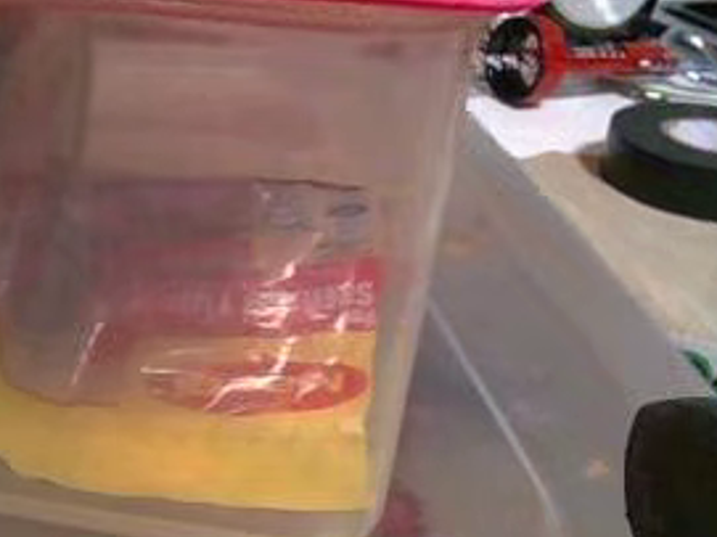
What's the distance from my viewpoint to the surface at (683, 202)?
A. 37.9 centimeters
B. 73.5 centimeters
A
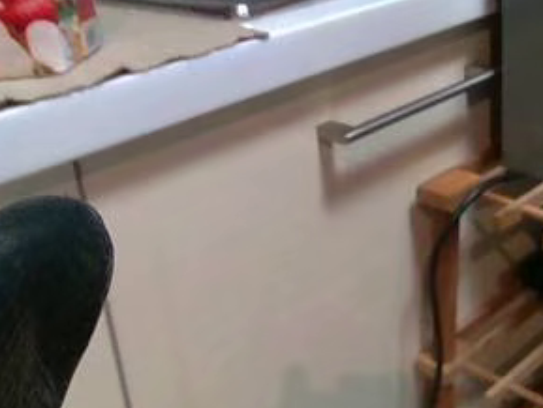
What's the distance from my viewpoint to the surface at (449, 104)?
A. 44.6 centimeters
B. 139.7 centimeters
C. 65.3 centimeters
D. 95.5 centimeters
C
